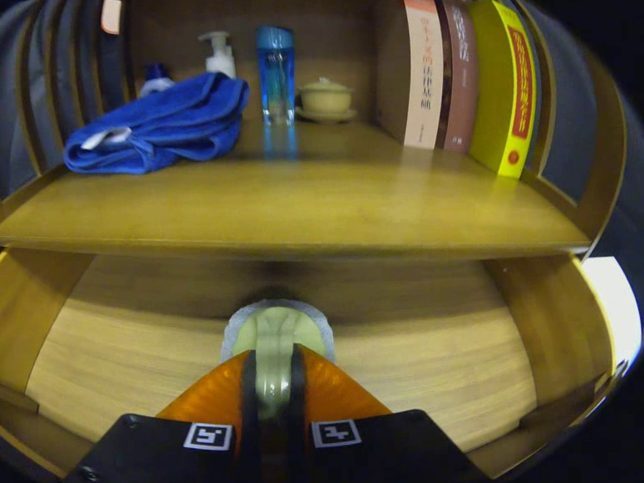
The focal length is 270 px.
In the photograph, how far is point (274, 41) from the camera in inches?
10.35

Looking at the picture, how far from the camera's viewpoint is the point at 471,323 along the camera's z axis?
0.233 meters

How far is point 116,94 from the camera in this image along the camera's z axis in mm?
281

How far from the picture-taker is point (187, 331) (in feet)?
0.652

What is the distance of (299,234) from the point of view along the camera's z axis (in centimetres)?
12.9

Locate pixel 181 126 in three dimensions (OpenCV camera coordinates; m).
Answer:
(-0.110, -0.110, 0.183)

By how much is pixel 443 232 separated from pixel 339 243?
0.060 metres

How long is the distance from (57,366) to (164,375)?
123mm

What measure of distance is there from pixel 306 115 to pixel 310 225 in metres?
0.287

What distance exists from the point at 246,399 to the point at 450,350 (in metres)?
0.194

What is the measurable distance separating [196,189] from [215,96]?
0.137 meters

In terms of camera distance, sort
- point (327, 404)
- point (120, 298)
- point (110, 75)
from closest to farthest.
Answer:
1. point (327, 404)
2. point (120, 298)
3. point (110, 75)

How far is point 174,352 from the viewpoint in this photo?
0.588 feet

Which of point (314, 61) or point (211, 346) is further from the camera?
point (314, 61)

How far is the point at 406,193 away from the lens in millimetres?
174

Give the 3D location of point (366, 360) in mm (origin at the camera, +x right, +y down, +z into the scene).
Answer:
(39, 108, 198)

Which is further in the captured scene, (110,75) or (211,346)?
(110,75)

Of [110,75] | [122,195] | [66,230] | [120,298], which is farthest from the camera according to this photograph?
[110,75]

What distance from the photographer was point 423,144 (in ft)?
0.933

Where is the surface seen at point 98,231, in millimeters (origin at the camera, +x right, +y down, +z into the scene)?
(-128, -7, 119)

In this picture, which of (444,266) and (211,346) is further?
(444,266)

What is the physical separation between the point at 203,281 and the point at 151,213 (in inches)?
5.08

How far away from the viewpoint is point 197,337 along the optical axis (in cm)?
19.5
